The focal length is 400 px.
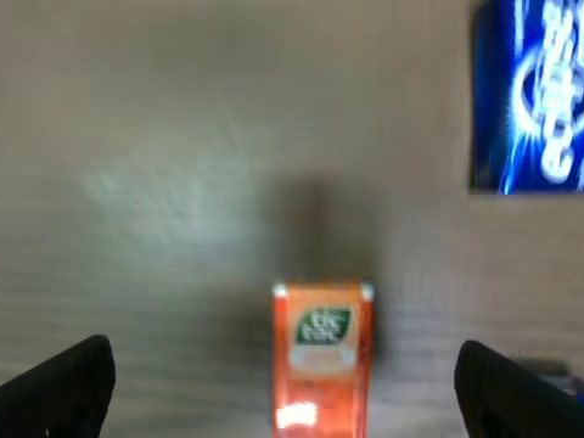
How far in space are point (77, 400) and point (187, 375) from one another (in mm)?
78

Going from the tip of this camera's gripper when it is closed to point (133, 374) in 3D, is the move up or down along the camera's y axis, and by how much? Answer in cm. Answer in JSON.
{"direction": "down", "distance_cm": 2.7}

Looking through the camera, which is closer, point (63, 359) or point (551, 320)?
point (63, 359)

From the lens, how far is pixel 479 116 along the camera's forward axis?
6.36 inches

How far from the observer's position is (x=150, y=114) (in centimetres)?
15.8

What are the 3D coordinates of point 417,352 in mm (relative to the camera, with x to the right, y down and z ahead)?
(52, 55, 165)

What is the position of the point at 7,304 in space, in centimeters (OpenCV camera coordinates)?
(-11.6, 3.5, 15.5)

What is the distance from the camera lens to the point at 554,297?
0.551 feet

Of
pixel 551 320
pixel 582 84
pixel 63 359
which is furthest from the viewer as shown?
pixel 551 320

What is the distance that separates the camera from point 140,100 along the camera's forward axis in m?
0.16

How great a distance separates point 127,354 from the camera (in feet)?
0.52

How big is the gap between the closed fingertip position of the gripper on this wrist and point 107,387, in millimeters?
44

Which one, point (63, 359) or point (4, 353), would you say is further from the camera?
point (4, 353)

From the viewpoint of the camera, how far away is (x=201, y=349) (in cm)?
15.9

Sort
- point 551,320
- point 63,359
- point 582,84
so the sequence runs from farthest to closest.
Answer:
1. point 551,320
2. point 582,84
3. point 63,359

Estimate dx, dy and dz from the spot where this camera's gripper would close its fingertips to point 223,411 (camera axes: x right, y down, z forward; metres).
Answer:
(-0.025, 0.043, 0.063)

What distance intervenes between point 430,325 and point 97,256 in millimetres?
139

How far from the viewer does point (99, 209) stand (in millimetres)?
157

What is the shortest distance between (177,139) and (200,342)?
83 millimetres

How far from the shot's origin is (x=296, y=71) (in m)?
0.16

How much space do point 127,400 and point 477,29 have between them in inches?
8.19

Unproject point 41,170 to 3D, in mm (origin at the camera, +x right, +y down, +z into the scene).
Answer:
(-102, -20, 156)

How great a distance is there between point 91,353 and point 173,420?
8.5cm

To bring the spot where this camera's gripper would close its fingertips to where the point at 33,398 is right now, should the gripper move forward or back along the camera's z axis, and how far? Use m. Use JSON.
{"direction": "back", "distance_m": 0.026}

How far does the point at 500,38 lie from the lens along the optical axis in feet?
0.48

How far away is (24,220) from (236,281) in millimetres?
90
